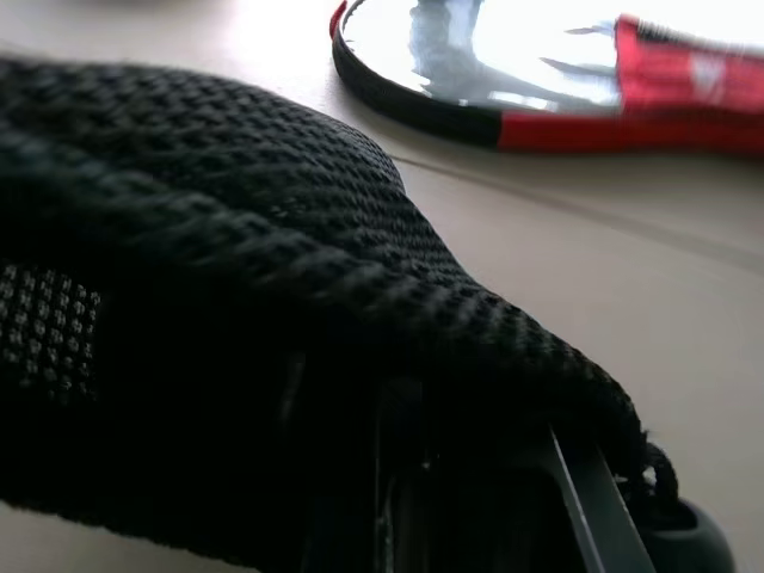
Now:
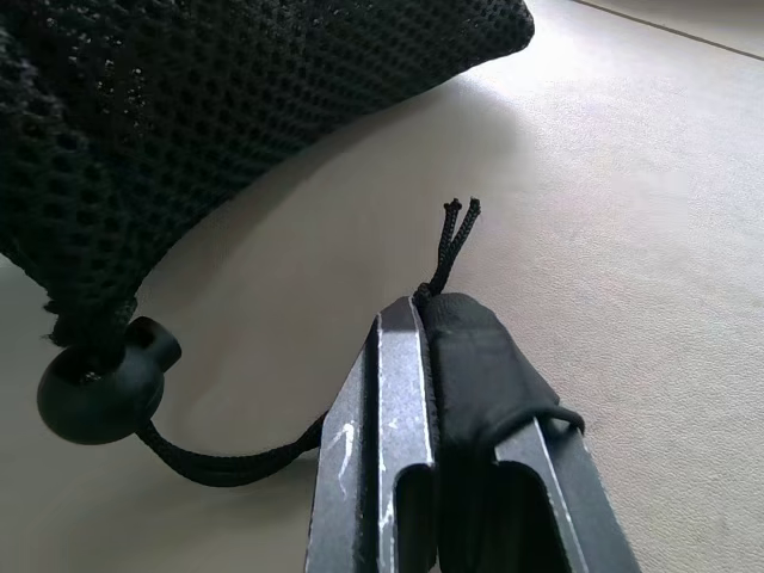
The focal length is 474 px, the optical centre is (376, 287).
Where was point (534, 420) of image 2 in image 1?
on the gripper
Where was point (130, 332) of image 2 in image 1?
on the gripper
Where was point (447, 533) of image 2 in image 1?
on the gripper
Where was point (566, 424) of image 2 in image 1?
on the gripper
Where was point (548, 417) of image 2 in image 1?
on the gripper
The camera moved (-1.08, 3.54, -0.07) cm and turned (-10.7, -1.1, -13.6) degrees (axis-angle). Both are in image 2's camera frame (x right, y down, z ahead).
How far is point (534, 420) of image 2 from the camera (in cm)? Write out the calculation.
Match in image 1: it moves with the camera, so can't triangulate
Depth by eye: about 6.1 cm
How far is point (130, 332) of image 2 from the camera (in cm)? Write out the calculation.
Match in image 1: it moves with the camera, so can't triangulate
Depth by eye: about 9.7 cm
